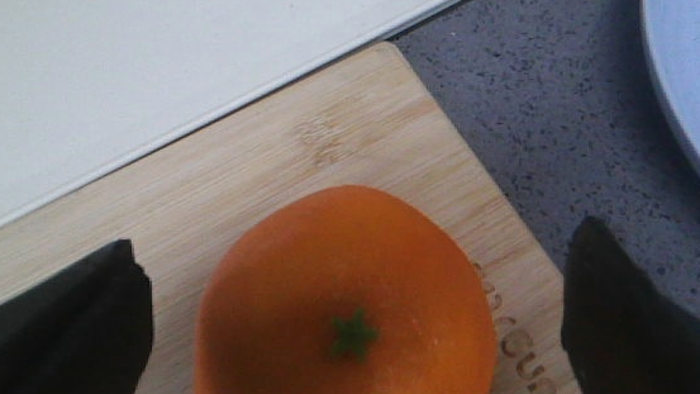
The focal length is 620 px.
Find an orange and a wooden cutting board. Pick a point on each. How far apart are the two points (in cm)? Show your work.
Orange: at (344, 338), depth ≈ 13.3 cm
Wooden cutting board: at (356, 123), depth ≈ 21.8 cm
Difference across the image ≈ 5.0 cm
Depth difference = 21.8 - 13.3 = 8.5 cm
Total distance = √(difference across the image² + depth difference²) = √(5.0² + 8.5²) = 9.9 cm
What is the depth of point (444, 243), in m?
0.15
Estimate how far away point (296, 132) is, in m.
0.22
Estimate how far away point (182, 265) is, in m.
0.20
